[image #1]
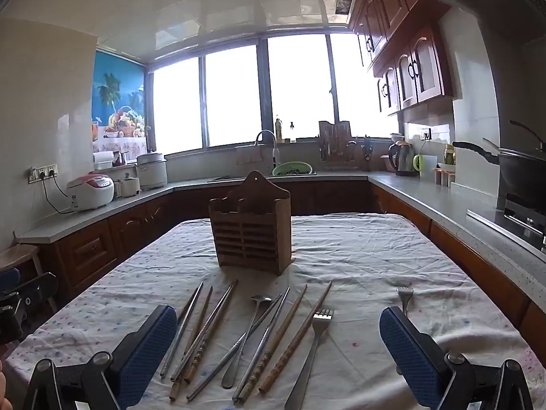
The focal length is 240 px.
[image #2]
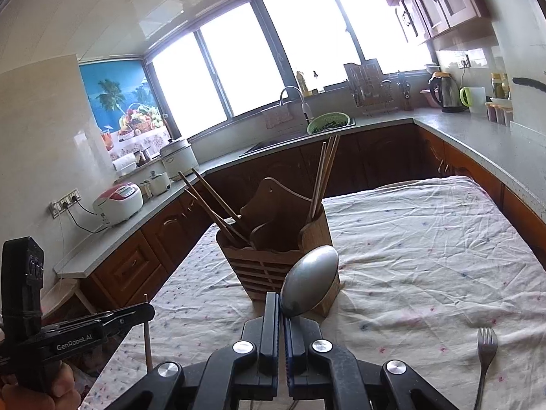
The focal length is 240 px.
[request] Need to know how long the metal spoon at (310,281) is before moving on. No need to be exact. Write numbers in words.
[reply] thirty-nine millimetres
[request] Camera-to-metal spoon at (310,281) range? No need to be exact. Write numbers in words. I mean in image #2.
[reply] one hundred four millimetres
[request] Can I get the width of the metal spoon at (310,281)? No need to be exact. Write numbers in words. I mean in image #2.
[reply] twenty millimetres
